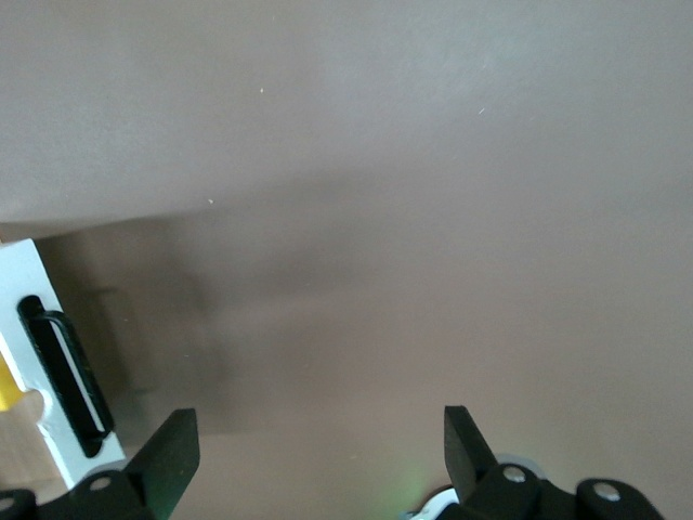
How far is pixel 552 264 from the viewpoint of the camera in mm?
527

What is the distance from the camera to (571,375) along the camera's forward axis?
57.5cm

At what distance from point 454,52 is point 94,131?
0.445m

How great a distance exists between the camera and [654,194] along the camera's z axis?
1.605ft

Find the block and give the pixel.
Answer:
(7, 399)

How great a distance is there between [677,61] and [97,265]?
747mm

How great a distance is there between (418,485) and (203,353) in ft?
1.297

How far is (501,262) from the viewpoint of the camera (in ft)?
1.745

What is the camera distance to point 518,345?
0.567m

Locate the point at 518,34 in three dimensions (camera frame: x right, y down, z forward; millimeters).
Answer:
(182, -246, 448)

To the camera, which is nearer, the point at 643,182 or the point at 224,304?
the point at 643,182

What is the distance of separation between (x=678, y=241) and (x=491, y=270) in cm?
22.4

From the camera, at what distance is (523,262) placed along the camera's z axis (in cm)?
52.9

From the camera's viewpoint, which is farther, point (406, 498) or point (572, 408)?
point (406, 498)

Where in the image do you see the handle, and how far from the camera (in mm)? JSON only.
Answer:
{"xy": [64, 374], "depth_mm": 465}

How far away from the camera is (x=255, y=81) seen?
487mm

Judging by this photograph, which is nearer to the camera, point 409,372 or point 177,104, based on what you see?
point 177,104

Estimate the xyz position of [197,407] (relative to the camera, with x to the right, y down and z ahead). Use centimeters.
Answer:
(-23.5, 22.7, 64.6)

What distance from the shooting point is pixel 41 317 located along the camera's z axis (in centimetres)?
44.1
